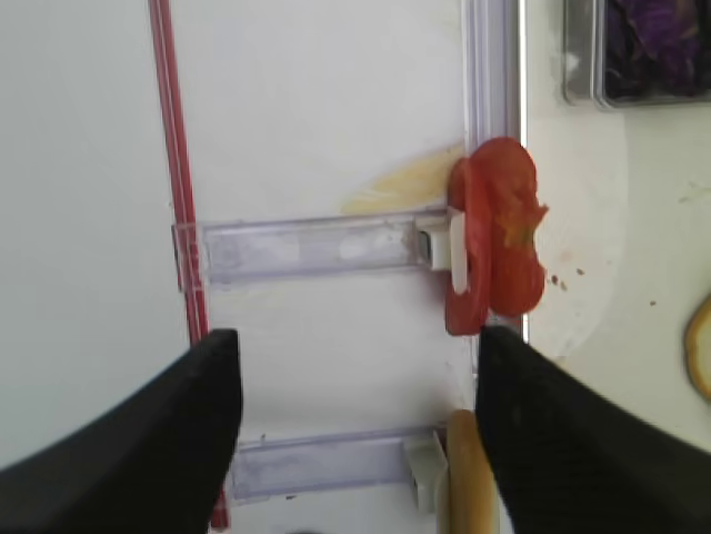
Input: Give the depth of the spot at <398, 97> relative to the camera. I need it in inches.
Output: 11.8
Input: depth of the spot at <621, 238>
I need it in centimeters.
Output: 31.9
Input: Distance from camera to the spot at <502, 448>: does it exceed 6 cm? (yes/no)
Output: yes
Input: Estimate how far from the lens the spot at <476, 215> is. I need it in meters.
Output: 0.268
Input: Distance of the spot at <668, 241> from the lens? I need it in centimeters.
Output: 32.1
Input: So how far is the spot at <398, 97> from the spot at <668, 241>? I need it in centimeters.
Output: 17.9
